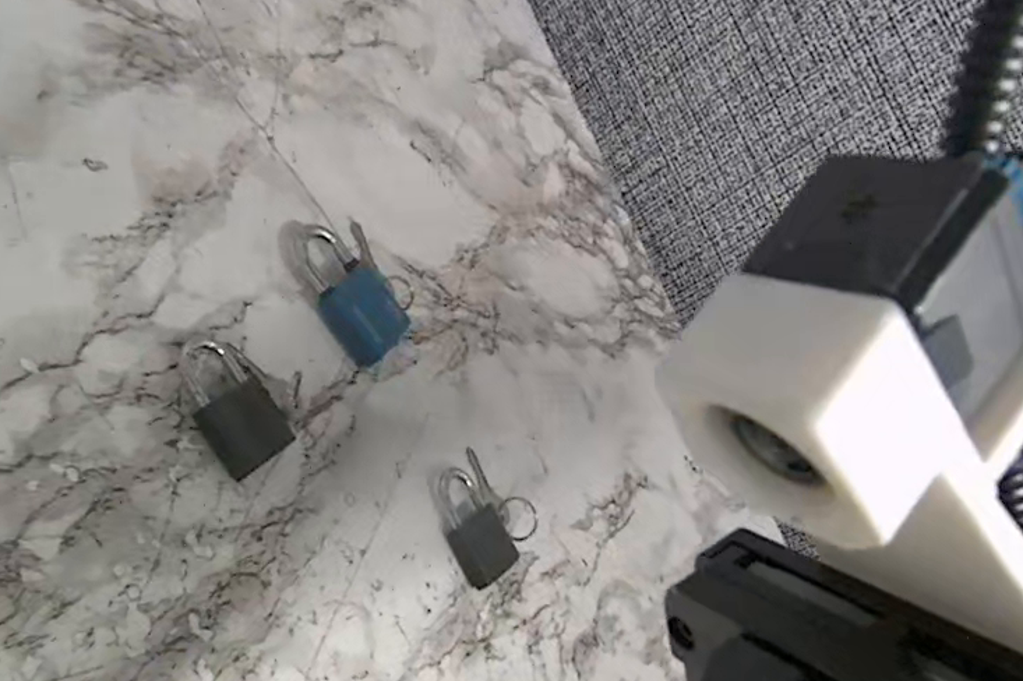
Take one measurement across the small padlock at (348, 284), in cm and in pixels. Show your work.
Real span: about 6.9 cm
Edge pixels: (317, 224), (384, 354)
Span in pixels = sqrt((384 - 317)^2 + (354 - 224)^2) = 146 px
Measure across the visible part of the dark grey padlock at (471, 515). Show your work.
Real span: about 4.9 cm
Edge pixels: (438, 483), (516, 560)
Span in pixels = sqrt((516 - 438)^2 + (560 - 483)^2) = 110 px
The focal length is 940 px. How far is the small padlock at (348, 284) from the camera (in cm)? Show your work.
Distance = focal length * real span / span in pixels = 940 * 6.9 / 146 = 44.4 cm
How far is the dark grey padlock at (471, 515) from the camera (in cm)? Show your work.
Distance = focal length * real span / span in pixels = 940 * 4.9 / 110 = 41.9 cm
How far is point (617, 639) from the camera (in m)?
0.490
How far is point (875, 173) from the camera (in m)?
0.137
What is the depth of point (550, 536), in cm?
48.2
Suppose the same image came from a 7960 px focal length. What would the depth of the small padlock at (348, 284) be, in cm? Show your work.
Distance = focal length * real span / span in pixels = 7960 * 6.9 / 146 = 376.2 cm
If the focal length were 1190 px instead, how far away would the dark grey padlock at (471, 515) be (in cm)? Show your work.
Distance = focal length * real span / span in pixels = 1190 * 4.9 / 110 = 53.0 cm
